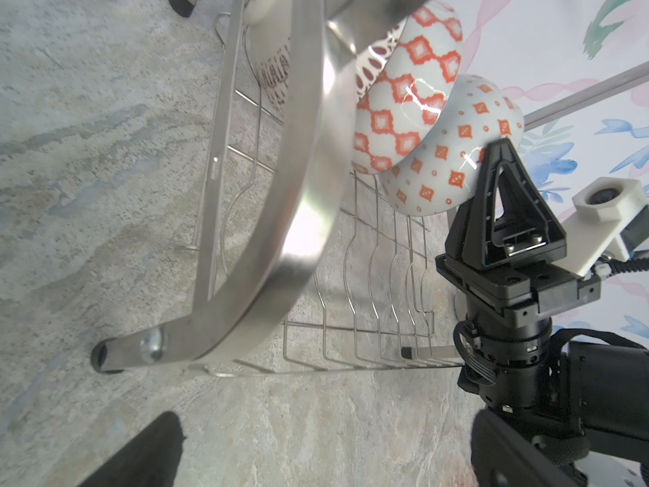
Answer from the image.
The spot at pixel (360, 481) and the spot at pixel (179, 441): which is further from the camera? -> The spot at pixel (360, 481)
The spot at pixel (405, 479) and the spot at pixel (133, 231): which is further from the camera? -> The spot at pixel (405, 479)
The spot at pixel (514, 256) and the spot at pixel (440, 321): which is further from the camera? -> The spot at pixel (440, 321)
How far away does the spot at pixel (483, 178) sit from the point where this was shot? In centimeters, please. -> 20.5 centimetres
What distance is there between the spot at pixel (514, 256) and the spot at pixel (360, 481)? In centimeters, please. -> 22.2 centimetres
